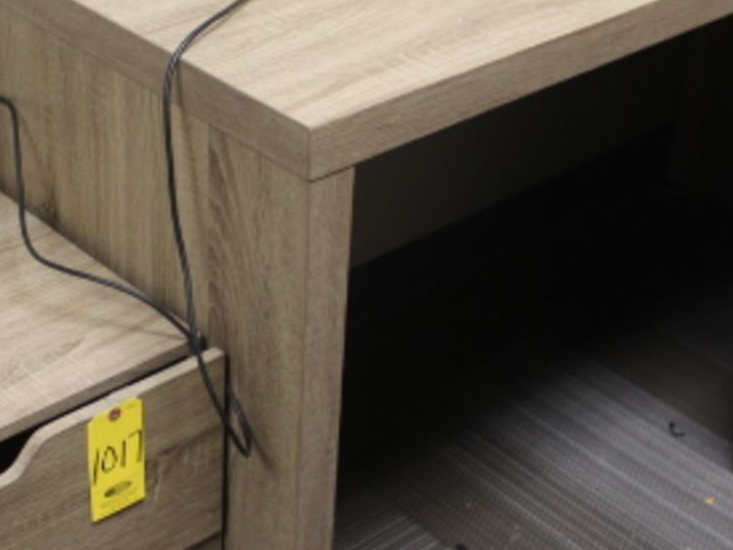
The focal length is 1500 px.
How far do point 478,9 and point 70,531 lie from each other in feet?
1.89

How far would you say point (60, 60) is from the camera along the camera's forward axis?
1355 mm

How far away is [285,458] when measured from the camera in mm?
1291

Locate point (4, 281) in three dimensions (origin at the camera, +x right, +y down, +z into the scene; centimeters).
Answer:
(-33, 1, 136)

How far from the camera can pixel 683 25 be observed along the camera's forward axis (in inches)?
56.1

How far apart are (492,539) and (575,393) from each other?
1.08 ft

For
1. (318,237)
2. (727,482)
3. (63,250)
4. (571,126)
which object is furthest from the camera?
(571,126)

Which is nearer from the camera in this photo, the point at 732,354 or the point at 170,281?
the point at 170,281

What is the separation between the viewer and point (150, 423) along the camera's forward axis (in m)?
1.27

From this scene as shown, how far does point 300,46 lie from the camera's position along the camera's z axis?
125cm

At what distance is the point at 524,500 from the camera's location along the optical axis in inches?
73.9

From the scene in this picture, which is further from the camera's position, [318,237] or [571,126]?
[571,126]

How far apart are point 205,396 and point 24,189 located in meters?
0.33

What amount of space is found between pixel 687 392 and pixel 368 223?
50 cm

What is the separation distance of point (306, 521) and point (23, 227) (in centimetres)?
40

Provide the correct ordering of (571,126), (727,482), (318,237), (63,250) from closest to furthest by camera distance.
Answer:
1. (318,237)
2. (63,250)
3. (727,482)
4. (571,126)

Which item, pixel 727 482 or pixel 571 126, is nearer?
pixel 727 482

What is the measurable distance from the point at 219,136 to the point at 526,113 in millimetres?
1209

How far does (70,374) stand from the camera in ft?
4.07

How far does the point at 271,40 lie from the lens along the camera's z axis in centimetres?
125

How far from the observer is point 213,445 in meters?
1.35

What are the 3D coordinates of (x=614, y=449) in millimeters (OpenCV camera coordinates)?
(318, 225, 1975)

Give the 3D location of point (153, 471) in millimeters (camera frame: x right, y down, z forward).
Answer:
(-187, 172, 1303)
